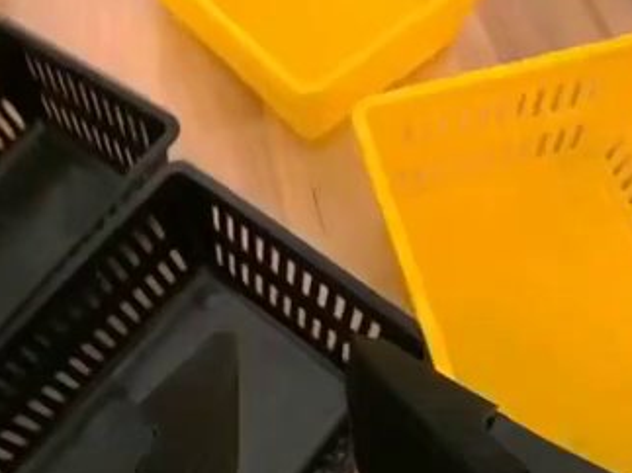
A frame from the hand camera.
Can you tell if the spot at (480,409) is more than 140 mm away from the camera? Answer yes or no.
No
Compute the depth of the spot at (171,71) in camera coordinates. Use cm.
Its depth is about 29.7 cm.
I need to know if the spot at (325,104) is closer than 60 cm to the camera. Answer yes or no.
Yes
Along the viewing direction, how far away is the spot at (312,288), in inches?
The spot at (312,288) sits about 8.2 in away.
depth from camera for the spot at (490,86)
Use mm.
233 mm.
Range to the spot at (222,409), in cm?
7.6 cm.
